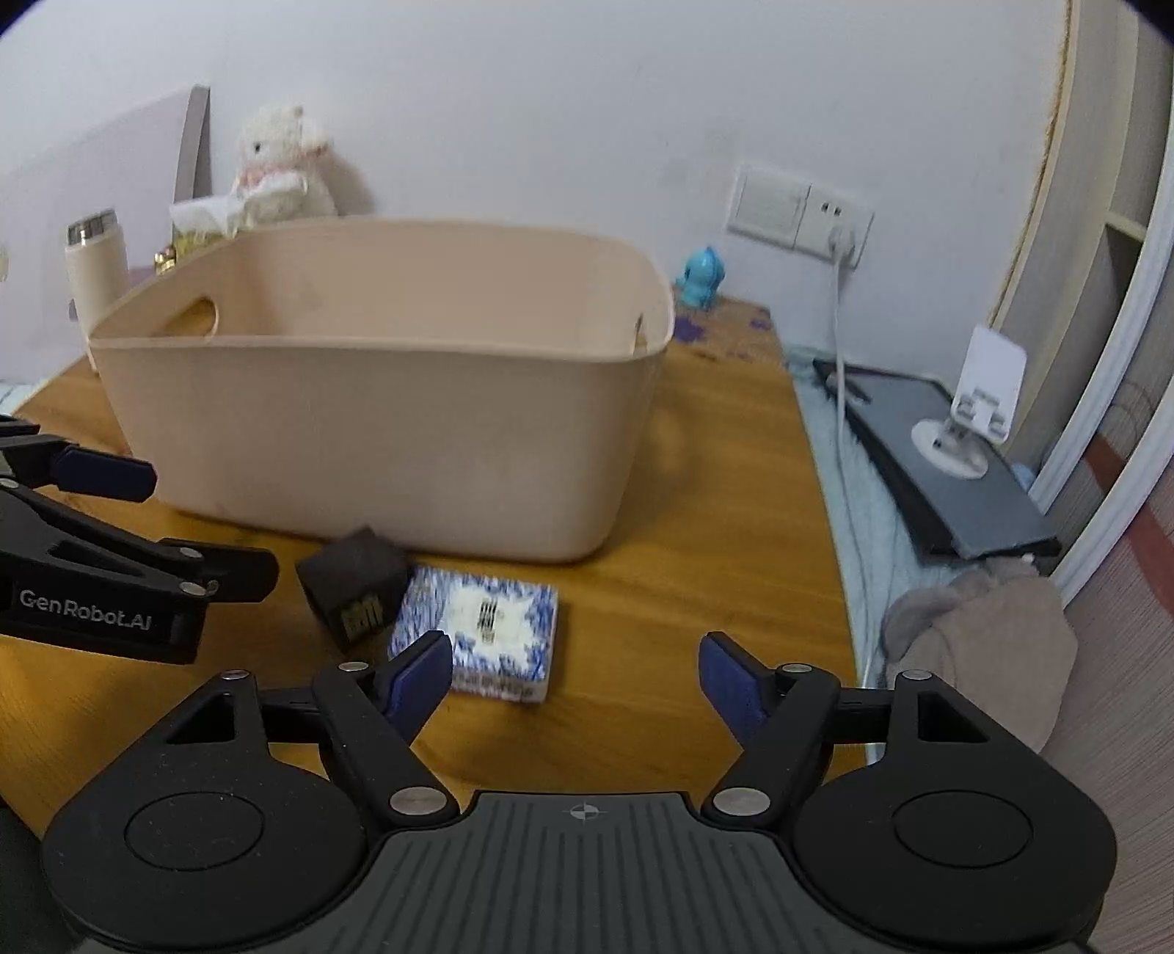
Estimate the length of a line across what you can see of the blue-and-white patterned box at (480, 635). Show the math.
Physical span ≈ 6.4 cm
Endpoints: (396, 622), (554, 647)
Span in pixels = √((554 - 396)² + (647 - 622)²) = 160 px
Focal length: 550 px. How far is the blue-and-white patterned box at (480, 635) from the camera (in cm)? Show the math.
Depth = focal length × physical span / span in pixels = 550 × 6.4 / 160 = 22.0 cm
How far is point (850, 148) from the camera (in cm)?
48.3
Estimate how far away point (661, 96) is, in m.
0.489
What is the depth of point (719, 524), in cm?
30.8
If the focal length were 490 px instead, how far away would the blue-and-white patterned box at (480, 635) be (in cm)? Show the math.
Depth = focal length × physical span / span in pixels = 490 × 6.4 / 160 = 19.6 cm
